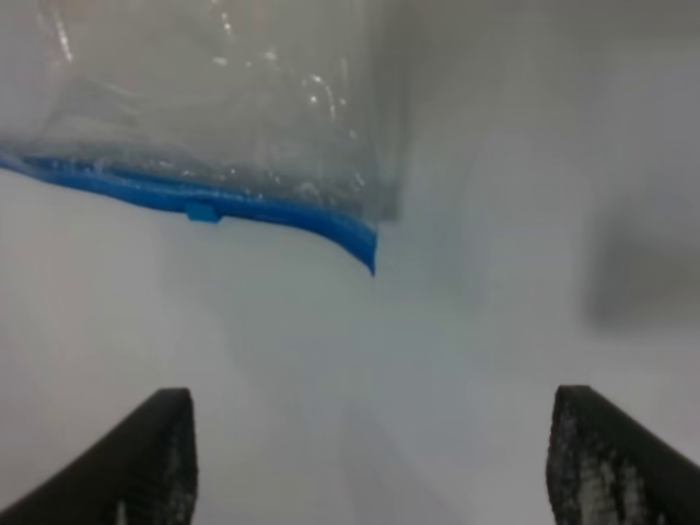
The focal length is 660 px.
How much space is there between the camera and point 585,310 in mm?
149

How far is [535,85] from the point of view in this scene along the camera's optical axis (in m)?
0.147

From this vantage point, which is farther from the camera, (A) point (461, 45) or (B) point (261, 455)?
(B) point (261, 455)

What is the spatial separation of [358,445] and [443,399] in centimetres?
3.2

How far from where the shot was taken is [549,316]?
154 mm

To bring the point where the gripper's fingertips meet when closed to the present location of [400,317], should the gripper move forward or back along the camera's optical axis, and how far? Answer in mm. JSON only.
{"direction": "forward", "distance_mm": 54}

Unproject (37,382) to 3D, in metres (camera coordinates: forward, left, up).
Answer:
(0.265, 0.124, -0.047)

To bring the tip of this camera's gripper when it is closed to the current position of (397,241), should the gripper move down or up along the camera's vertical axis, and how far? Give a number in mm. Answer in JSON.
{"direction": "up", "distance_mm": 36}

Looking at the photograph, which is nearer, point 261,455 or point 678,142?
point 678,142

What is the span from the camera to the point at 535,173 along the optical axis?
0.492 feet

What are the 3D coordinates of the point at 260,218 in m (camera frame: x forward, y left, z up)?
(0.186, 0.026, 0.013)

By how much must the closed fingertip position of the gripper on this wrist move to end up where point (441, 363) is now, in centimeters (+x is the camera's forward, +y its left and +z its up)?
(5.0, -2.0, 0.4)

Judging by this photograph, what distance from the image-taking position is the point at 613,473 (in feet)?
0.310

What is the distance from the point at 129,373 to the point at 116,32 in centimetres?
11.4

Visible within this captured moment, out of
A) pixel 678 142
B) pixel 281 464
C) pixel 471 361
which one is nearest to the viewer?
pixel 678 142

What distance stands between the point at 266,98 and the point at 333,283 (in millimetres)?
54

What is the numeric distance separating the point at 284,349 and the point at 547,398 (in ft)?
0.252

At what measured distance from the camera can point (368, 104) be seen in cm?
16.9

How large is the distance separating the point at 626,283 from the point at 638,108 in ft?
0.120

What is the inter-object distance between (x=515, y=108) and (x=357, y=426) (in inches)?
3.76

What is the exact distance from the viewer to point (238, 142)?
0.192 m

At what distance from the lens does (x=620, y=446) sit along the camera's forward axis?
9.4cm

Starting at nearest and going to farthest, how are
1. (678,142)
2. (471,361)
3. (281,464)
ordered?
(678,142) → (471,361) → (281,464)

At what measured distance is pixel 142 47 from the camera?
20.3 centimetres

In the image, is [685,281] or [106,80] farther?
[106,80]

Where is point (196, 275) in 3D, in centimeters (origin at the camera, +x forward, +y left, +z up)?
(21.0, 4.9, -0.4)

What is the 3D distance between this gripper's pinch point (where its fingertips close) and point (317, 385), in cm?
7.3
